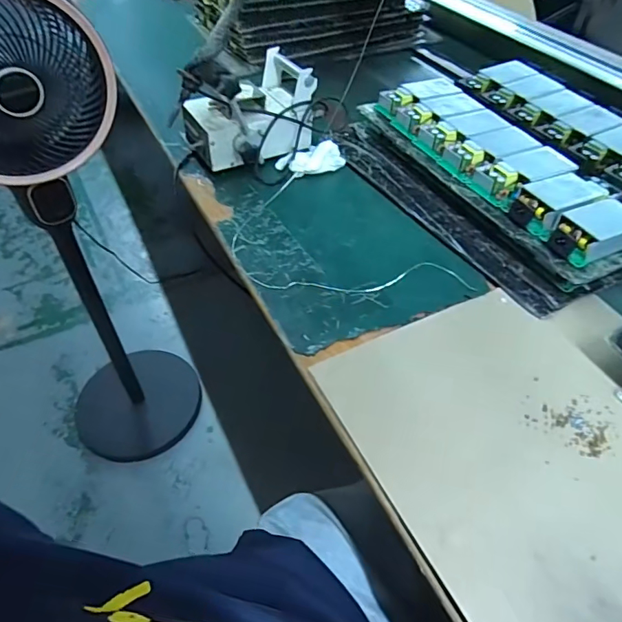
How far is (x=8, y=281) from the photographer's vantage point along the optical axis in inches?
60.32

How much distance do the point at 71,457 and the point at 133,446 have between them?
0.15 m

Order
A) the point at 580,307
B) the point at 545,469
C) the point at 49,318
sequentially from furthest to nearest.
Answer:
the point at 49,318 > the point at 580,307 > the point at 545,469

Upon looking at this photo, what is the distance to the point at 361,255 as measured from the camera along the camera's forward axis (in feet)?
2.02

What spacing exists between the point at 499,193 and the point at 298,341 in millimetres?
340

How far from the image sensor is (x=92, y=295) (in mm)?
965

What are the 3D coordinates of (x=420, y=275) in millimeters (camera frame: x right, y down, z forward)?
(137, -44, 586)

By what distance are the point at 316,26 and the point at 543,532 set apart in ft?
3.34

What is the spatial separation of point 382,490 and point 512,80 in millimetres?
753

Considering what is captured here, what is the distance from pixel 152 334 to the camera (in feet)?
4.59

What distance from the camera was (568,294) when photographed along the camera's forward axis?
0.56 m

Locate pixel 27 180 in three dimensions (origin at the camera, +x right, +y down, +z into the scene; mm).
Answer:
(-393, -181, 653)

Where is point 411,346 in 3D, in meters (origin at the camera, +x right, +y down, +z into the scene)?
(0.113, 0.040, 0.526)

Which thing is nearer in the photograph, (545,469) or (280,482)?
(545,469)

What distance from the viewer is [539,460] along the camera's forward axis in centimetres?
43.8

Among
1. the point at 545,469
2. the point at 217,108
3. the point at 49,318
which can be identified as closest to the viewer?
the point at 545,469

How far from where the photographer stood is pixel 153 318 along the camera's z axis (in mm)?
1482

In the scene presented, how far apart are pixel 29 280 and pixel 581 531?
1661 millimetres

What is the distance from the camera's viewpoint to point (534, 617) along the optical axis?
35.3 cm

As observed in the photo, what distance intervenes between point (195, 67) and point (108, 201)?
4.803 feet

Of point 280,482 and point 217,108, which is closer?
point 217,108

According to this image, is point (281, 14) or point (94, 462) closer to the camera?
point (281, 14)

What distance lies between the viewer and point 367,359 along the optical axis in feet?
1.70
